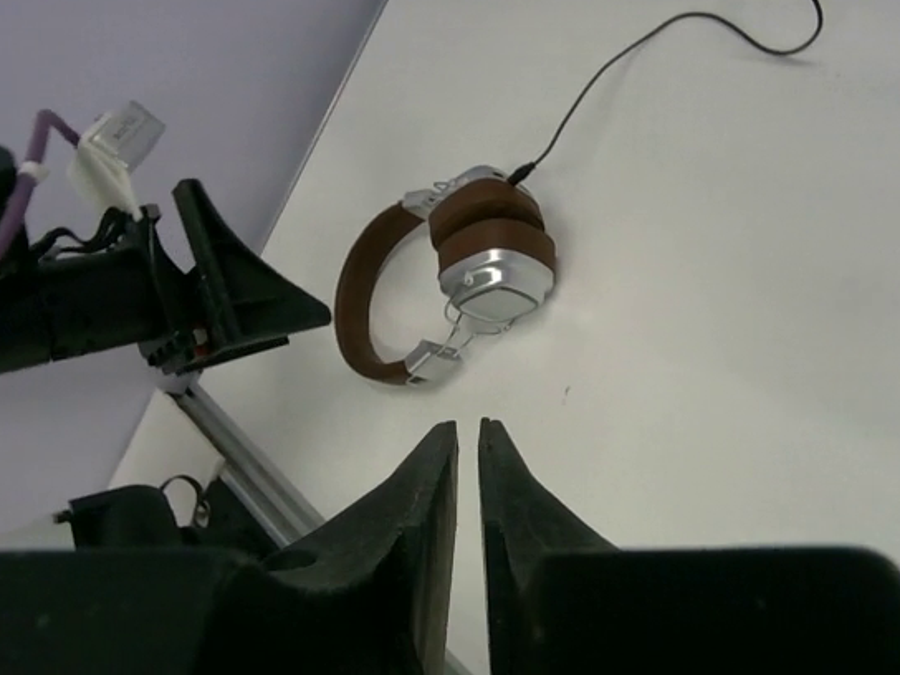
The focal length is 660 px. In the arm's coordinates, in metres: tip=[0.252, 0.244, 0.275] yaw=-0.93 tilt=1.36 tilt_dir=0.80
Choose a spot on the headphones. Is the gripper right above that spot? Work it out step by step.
Headphones: pixel (497, 258)
Going straight down, the gripper lands at: (771, 549)
Offset right in the picture ≈ -0.116 m
Offset up in the picture ≈ 0.179 m
Picture right, in the arm's axes = (cos(yaw), sin(yaw)) = (cos(-0.93), sin(-0.93)) = (0.598, -0.802)
Picture up, in the arm's axes = (-sin(yaw), cos(yaw)) = (0.802, 0.598)
Move = offset right * picture right + offset up * picture up = -0.116 * (0.598, -0.802) + 0.179 * (0.802, 0.598) = (0.074, 0.200) m
Goal = tip + move = (0.252, 0.244) + (0.074, 0.200) = (0.326, 0.444) m
Length of the move = sqrt(0.074^2 + 0.200^2) = 0.213 m
Lined up (within 0.02 m)? 0.213 >= 0.02, so no
